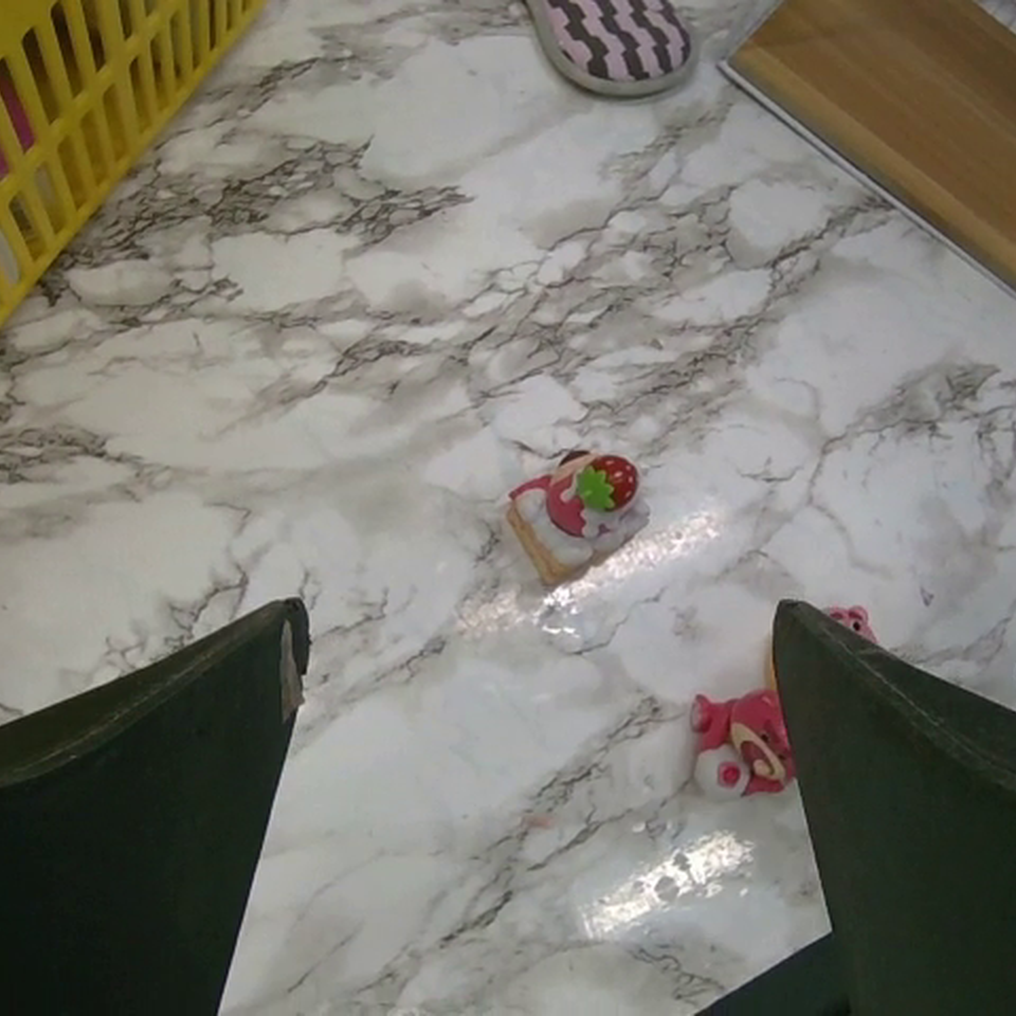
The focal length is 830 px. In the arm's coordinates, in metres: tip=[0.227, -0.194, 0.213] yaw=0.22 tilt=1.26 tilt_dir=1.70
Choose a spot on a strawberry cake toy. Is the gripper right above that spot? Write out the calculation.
Strawberry cake toy: pixel (574, 513)
Where the gripper would land: (427, 740)
Error right in the image ≈ 0.047 m
Error up in the image ≈ 0.082 m
Image right, in the arm's axes = (cos(yaw), sin(yaw)) = (cos(0.22), sin(0.22)) = (0.976, 0.218)
Image up, in the arm's axes = (-sin(yaw), cos(yaw)) = (-0.218, 0.976)
Move = error right × image right + error up × image up = 0.047 × (0.976, 0.218) + 0.082 × (-0.218, 0.976) = (0.028, 0.090) m
Goal = tip + move = (0.227, -0.194) + (0.028, 0.090) = (0.255, -0.104) m
Length of the move = √(0.028² + 0.090²) = 0.094 m
Lined up (within 0.02 m)? 0.094 ≥ 0.02, so no
